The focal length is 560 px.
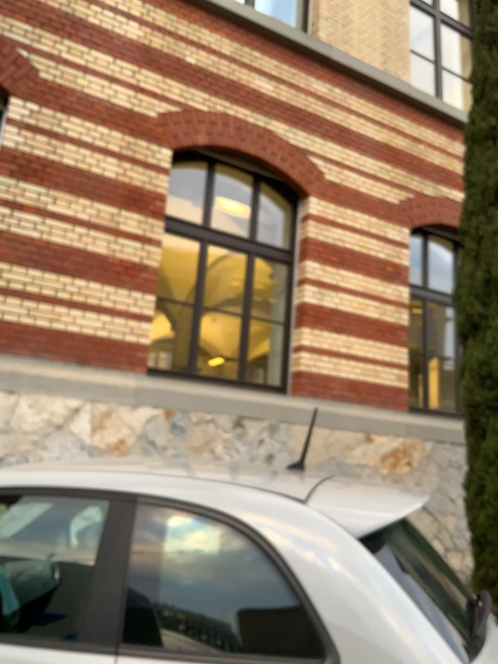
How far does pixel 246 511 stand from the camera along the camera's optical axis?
150 centimetres

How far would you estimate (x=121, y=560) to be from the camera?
4.88 ft

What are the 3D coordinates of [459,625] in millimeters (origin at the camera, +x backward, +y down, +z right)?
(-1521, 812, 571)

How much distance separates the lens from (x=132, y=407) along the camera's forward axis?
196 inches

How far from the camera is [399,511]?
5.02ft

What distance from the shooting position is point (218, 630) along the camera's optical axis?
217 centimetres

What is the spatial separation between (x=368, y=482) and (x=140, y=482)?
26.4 inches

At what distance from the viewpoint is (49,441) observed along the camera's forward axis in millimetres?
4555

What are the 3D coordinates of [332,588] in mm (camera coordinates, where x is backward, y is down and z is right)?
(-1351, 634, 202)

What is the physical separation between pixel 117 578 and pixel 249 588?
0.83 m

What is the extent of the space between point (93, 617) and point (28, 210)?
4.26 meters

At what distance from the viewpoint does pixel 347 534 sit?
145cm

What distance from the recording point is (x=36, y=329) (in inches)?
187

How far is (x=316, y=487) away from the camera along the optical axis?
1.61 meters

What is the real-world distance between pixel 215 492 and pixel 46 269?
12.7 ft

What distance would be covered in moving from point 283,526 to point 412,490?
44cm

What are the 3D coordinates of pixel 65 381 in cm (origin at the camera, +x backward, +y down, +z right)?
(-474, 48, -154)
